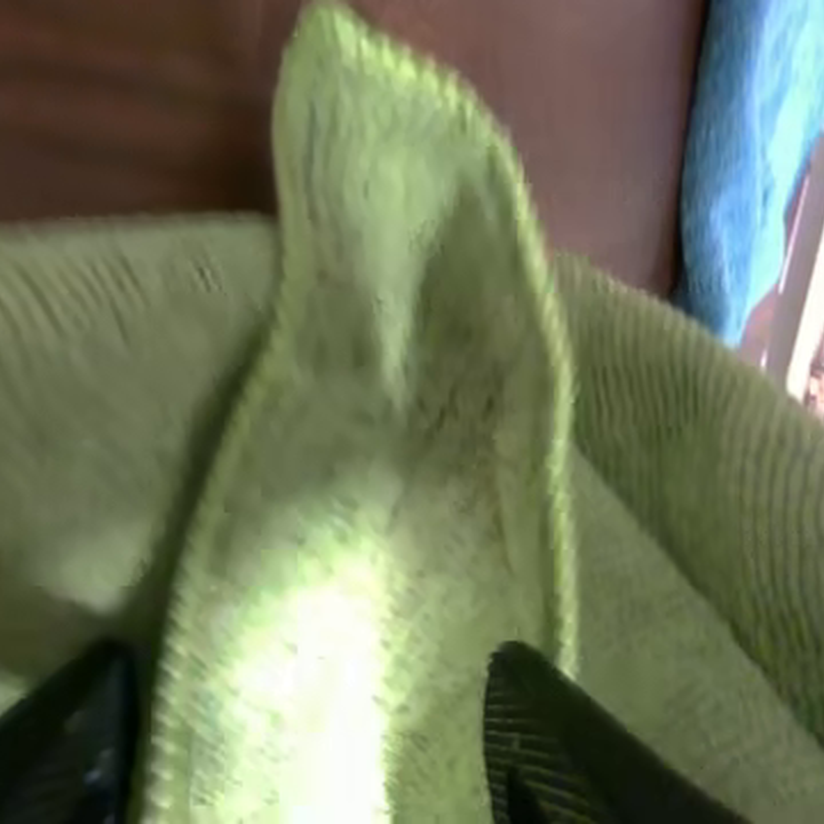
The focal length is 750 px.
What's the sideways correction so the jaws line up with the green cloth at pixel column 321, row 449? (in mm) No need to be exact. Right by 3mm.
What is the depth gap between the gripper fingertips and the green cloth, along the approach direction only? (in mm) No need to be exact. 22mm.
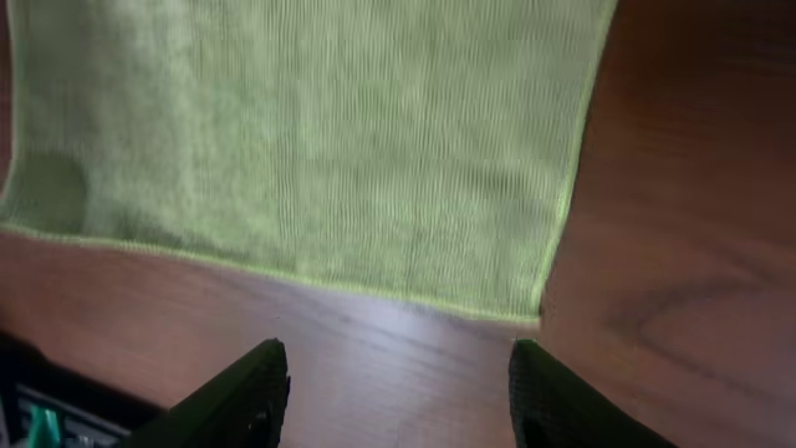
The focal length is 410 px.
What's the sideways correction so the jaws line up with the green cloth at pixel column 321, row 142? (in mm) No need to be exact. Left by 37mm.
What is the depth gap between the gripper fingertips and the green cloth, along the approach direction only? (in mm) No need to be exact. 125mm.
